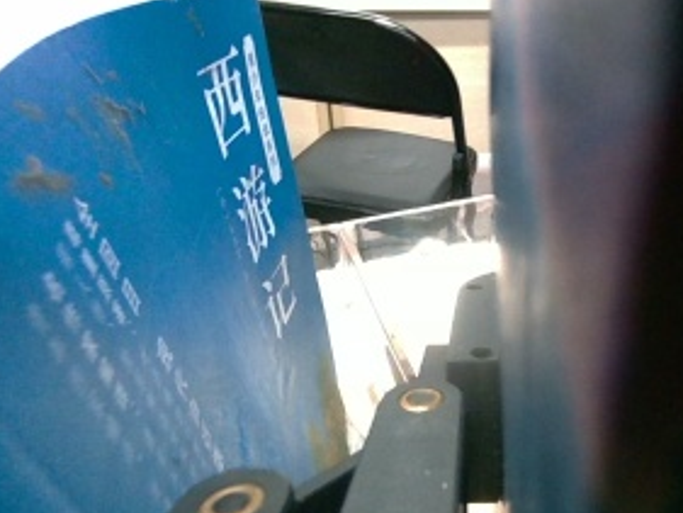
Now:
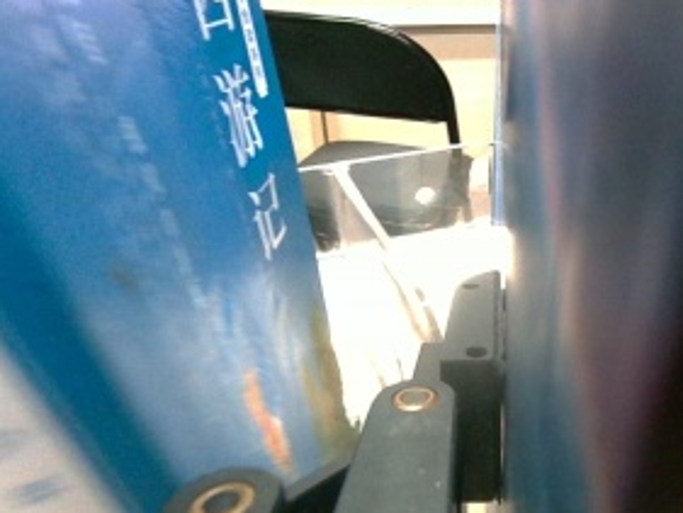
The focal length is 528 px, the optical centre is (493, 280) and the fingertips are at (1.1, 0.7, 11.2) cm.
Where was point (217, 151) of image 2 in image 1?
[234, 261]
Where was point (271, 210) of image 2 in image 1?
[282, 289]
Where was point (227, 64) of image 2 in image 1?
[244, 170]
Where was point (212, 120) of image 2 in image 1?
[230, 234]
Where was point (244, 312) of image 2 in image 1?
[256, 397]
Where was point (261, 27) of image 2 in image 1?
[276, 113]
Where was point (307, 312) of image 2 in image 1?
[315, 370]
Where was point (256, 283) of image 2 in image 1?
[267, 366]
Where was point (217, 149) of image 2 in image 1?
[234, 259]
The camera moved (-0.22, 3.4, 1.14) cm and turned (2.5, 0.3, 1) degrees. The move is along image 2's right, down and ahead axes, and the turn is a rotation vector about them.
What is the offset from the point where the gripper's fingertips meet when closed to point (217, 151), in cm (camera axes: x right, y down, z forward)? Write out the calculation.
Match in image 1: (234, 261)
Lens distortion: small
Without the rotation = (234, 261) rotated by (-2.5, -0.3, -1) degrees = (231, 289)
Disparity in y = 289 - 151 = 138 px
Pixels from centre = 289 - 280 = 9 px
Depth = (focal length * move down - pixels from centre * move ahead) / disparity = (528 * 3.4 - 9 * 1.14) / 138 = (1795.2 - 10.26) / 138 = 1784.94 / 138 = 12.9 cm
Right of the camera = (x - centre x) * depth / focal length = (217 - 493) * 12.9 / 528 = -6.7 cm
Down from the camera = (y - centre y) * depth / focal length = (151 - 280) * 12.9 / 528 = -3.2 cm
From the fingertips = (right, down, depth) - fingertips = (-6.7, -3.2, 12.9) - (1.1, 0.7, 11.2) = (-7.8, -3.9, 1.7) cm
Between the fingers? no
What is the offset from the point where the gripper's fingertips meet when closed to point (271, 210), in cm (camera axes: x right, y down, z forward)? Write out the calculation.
Match in image 1: (282, 289)
Lens distortion: small
Without the rotation = (282, 289) rotated by (-2.5, -0.3, -1) degrees = (279, 316)
Disparity in y = 316 - 210 = 106 px
Pixels from centre = 316 - 280 = 36 px
Depth = (focal length * move down - pixels from centre * move ahead) / disparity = (528 * 3.4 - 36 * 1.14) / 106 = (1795.2 - 41.04) / 106 = 1754.16 / 106 = 16.5 cm
Right of the camera = (x - centre x) * depth / focal length = (271 - 493) * 16.5 / 528 = -6.9 cm
Down from the camera = (y - centre y) * depth / focal length = (210 - 280) * 16.5 / 528 = -2.2 cm
From the fingertips = (right, down, depth) - fingertips = (-6.9, -2.2, 16.5) - (1.1, 0.7, 11.2) = (-8.0, -2.9, 5.3) cm
Between the fingers? no
